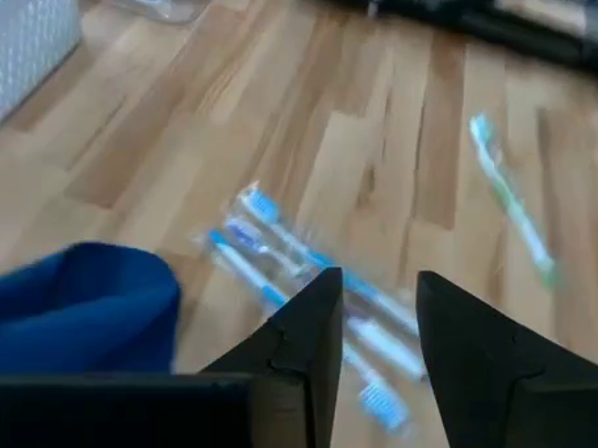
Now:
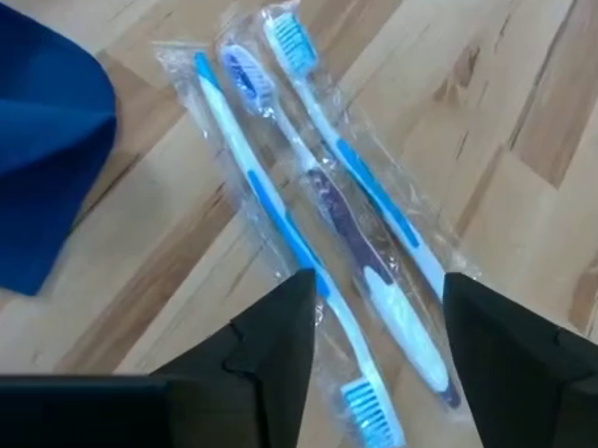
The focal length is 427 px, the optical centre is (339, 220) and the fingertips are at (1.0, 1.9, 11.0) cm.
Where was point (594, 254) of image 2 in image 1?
[492, 261]
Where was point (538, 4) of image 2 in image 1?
[400, 124]
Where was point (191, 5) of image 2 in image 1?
[198, 205]
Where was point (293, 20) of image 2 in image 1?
[259, 193]
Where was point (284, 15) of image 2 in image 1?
[253, 192]
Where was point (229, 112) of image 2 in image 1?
[240, 257]
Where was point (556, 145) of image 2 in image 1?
[442, 204]
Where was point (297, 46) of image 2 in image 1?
[266, 206]
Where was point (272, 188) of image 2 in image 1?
[280, 291]
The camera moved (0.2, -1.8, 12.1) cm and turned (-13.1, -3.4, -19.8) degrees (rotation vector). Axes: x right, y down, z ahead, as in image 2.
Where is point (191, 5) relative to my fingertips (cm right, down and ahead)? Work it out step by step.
In image 1: (198, 205)
Lens distortion: small
Without the rotation = (198, 205) rotated by (13.1, 3.4, 19.8) degrees = (250, 63)
Disparity in x = 250 - 191 = 59 px
Pixels from centre = 250 - 339 = -89 px
Depth = (focal length * move right - pixels from centre * move ahead) / disparity = (427 * 0.2 - (-89) * 12.1) / 59 = (85.4 - (-1076.9)) / 59 = 1162.3 / 59 = 19.7 cm
Right of the camera = (x - centre x) * depth / focal length = (191 - 339) * 19.7 / 427 = -6.8 cm
Down from the camera = (y - centre y) * depth / focal length = (5 - 220) * 19.7 / 427 = -9.9 cm
From the fingertips = (right, down, depth) - fingertips = (-6.8, -9.9, 19.7) - (1.0, 1.9, 11.0) = (-7.8, -11.8, 8.7) cm
Between the fingers? no
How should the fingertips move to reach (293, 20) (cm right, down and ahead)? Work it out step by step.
In image 1: (259, 193)
Lens distortion: small
Without the rotation = (259, 193) rotated by (13.1, 3.4, 19.8) degrees = (313, 72)
Disparity in y = 72 - 20 = 52 px
Pixels from centre = 72 - 220 = -148 px
Depth = (focal length * move down - pixels from centre * move ahead) / disparity = (427 * (-1.8) - (-148) * 12.1) / 52 = (-768.6 - (-1790.8)) / 52 = 1022.2 / 52 = 19.7 cm
Right of the camera = (x - centre x) * depth / focal length = (293 - 339) * 19.7 / 427 = -2.1 cm
Down from the camera = (y - centre y) * depth / focal length = (20 - 220) * 19.7 / 427 = -9.2 cm
From the fingertips = (right, down, depth) - fingertips = (-2.1, -9.2, 19.7) - (1.0, 1.9, 11.0) = (-3.1, -11.1, 8.7) cm
Between the fingers? no
